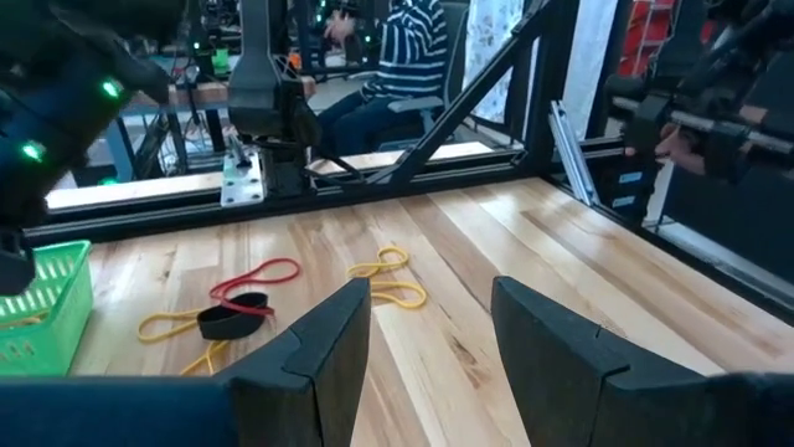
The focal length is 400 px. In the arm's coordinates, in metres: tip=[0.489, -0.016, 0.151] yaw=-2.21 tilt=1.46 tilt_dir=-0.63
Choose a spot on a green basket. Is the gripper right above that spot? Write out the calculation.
Green basket: at (37, 345)
Spot straight below the gripper: below the picture
Error right in the picture ≈ -0.252 m
Error up in the picture ≈ 0.107 m
Picture right, in the arm's axes = (cos(yaw), sin(yaw)) = (cos(-2.21), sin(-2.21)) = (-0.597, -0.803)
Picture up, in the arm's axes = (-sin(yaw), cos(yaw)) = (0.803, -0.597)
Move = error right × picture right + error up × picture up = -0.252 × (-0.597, -0.803) + 0.107 × (0.803, -0.597) = (0.236, 0.138) m
Goal = tip + move = (0.489, -0.016) + (0.236, 0.138) = (0.725, 0.122) m
Length of the move = √(0.236² + 0.138²) = 0.273 m
Lined up (within 0.02 m)? 0.273 ≥ 0.02, so no
